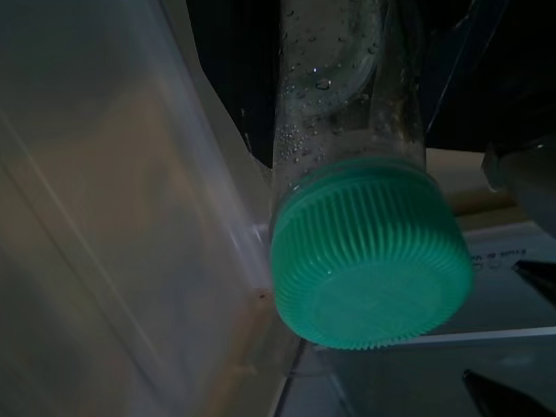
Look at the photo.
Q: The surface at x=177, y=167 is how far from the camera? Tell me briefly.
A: The depth is 38.5 centimeters.
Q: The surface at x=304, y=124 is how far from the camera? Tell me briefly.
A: The depth is 6.7 centimeters.
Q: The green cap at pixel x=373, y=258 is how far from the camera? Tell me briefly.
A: The depth is 5.6 centimeters.
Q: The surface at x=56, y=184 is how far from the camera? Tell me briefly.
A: The depth is 27.9 centimeters.
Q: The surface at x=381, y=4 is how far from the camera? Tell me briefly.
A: The depth is 7.0 centimeters.
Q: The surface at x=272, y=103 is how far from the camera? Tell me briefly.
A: The depth is 7.6 centimeters.
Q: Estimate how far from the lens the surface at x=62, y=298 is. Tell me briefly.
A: Roughly 27.6 centimeters.
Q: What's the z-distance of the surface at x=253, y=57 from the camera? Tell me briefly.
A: 7.4 centimeters.
